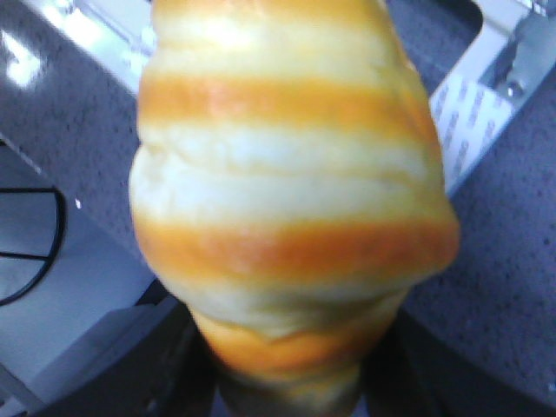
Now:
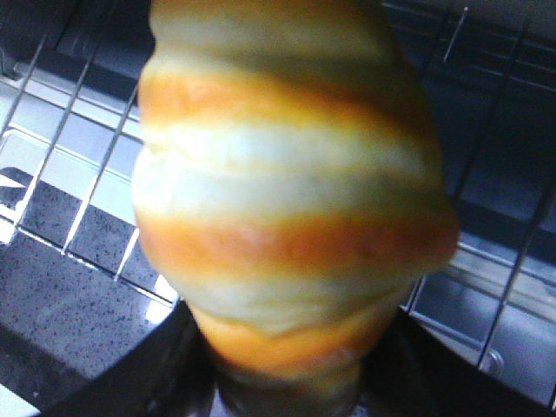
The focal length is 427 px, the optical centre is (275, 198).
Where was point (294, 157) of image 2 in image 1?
moved
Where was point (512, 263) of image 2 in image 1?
out of view
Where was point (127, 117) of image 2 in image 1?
out of view
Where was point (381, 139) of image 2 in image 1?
moved
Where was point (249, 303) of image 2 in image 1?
moved
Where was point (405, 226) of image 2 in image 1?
moved
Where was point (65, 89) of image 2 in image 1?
out of view
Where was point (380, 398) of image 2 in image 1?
on the gripper
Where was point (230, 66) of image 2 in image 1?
moved
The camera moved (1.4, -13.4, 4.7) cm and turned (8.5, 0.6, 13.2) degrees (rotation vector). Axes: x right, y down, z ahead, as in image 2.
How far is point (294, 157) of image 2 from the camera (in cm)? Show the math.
Match in image 1: it moved, so can't triangulate
Depth ≈ 6.4 cm
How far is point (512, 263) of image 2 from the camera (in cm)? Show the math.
Match in image 1: out of view, so can't triangulate
Depth ≈ 15.9 cm
